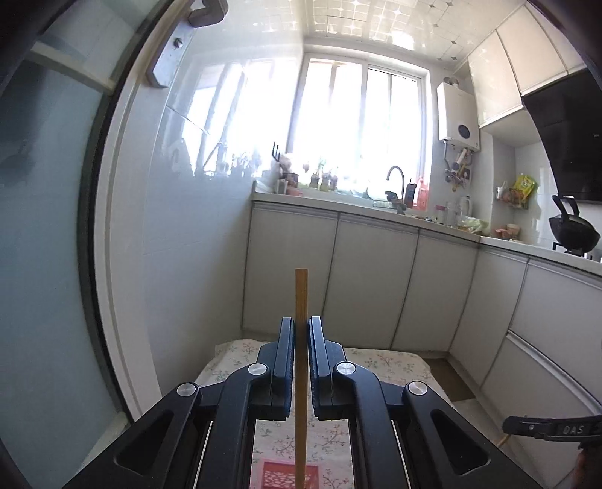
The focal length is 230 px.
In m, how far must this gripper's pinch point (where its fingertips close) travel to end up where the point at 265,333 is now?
1.113

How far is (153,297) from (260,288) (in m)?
0.716

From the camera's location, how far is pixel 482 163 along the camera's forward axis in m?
1.235

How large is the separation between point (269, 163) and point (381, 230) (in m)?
0.725

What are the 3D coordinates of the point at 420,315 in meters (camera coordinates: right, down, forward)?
(0.627, 0.274, 1.099)

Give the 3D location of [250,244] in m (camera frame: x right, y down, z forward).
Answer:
(-0.247, -0.093, 1.091)

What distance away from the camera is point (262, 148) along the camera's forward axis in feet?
3.363

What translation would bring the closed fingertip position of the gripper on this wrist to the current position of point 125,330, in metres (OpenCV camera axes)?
(-0.197, 0.039, 0.066)

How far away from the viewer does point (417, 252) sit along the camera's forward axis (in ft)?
3.408

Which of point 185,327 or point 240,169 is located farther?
point 240,169

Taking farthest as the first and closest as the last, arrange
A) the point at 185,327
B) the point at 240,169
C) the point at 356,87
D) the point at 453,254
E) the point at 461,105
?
the point at 356,87 → the point at 461,105 → the point at 453,254 → the point at 240,169 → the point at 185,327

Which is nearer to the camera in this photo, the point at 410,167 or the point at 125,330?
the point at 125,330

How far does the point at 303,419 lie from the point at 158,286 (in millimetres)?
457

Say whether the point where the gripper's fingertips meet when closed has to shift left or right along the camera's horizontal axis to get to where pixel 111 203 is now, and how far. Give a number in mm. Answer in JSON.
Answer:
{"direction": "left", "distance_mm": 179}

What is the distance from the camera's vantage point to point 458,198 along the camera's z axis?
1.450 meters

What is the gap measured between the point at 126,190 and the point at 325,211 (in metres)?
0.920

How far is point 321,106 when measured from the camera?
1.549 metres

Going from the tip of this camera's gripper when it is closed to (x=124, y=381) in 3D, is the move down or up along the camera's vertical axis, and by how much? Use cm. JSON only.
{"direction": "down", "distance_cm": 10.3}

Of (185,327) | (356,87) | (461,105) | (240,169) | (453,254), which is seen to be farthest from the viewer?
(356,87)

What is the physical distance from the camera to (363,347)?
1.151 metres

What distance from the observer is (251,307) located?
1154 millimetres

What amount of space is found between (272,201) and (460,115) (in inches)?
63.48

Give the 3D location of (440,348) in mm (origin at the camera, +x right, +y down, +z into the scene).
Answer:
(814, 501, 1133)

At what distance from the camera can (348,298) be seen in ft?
3.619

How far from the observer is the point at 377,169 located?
1.609 metres

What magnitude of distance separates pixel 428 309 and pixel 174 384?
3.873 feet
